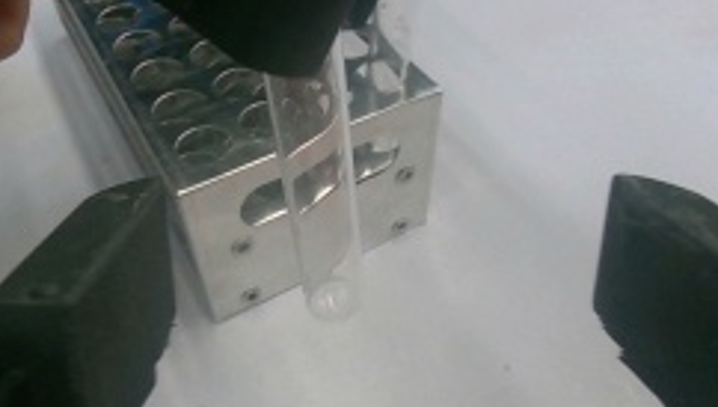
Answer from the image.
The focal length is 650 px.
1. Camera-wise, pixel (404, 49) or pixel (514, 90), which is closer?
pixel (404, 49)
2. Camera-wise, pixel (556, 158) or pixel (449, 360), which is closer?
pixel (449, 360)
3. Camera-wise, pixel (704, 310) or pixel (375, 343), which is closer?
pixel (704, 310)
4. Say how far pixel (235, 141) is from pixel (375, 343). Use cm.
9.3
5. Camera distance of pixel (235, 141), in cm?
21.5
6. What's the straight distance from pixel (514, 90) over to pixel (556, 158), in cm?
5.3
